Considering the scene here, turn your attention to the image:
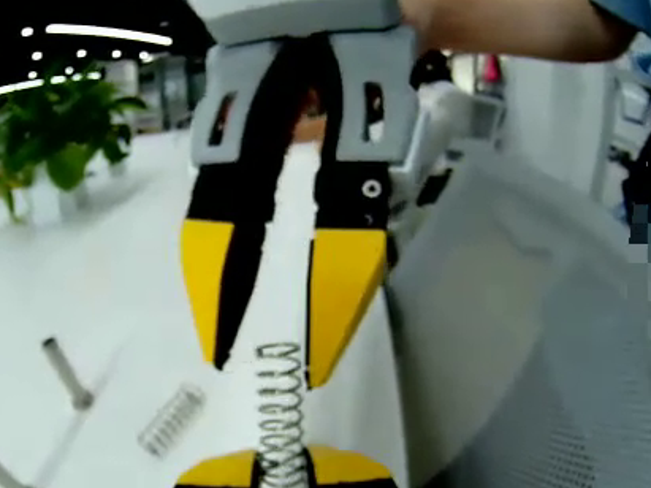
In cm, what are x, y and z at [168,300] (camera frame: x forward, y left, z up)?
(28.6, 14.5, -5.0)

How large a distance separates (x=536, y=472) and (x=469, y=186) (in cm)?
21.8

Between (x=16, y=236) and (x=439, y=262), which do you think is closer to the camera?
(x=439, y=262)

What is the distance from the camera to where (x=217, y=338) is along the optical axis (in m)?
0.100

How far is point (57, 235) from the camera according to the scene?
1.399 ft

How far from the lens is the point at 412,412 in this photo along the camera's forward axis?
210 mm

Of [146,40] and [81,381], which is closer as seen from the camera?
[81,381]

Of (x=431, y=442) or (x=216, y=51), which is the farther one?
(x=431, y=442)

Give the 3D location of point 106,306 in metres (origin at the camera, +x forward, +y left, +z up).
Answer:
(0.268, 0.208, -0.055)

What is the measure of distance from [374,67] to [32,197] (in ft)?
2.135

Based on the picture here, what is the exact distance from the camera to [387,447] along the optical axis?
167 millimetres

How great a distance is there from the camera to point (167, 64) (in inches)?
180.84

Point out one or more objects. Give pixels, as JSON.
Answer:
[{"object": "spring", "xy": [279, 407]}]

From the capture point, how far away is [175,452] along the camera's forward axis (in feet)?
0.495

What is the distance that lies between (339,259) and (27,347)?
302 millimetres

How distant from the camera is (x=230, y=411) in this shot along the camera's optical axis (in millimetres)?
184

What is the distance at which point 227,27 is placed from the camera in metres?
0.111

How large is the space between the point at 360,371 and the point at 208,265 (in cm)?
15.9
